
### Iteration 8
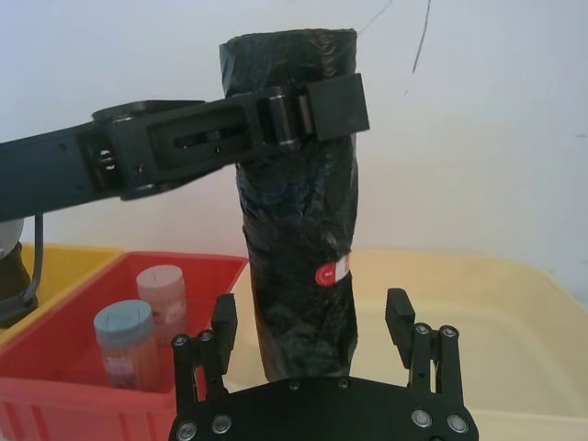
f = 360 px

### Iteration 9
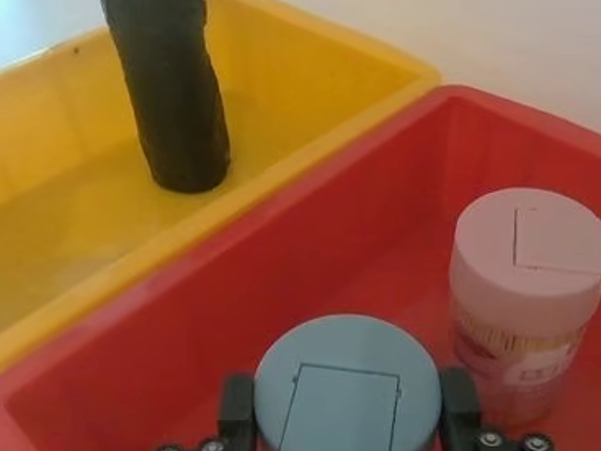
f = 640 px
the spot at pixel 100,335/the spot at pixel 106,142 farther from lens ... The spot at pixel 106,142.
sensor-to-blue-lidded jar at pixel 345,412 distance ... 15.8 centimeters.
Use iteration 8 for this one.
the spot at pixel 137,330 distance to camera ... 32.3 centimeters.
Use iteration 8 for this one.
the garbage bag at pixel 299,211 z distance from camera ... 13.6 centimeters.
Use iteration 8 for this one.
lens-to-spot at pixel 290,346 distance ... 16.3 centimeters.
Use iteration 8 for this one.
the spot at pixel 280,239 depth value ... 14.3 centimeters.
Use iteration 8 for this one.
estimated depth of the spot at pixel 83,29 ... 46.8 centimeters.
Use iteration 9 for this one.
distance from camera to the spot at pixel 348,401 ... 15.9 centimeters.
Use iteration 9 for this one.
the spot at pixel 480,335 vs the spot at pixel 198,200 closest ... The spot at pixel 480,335.
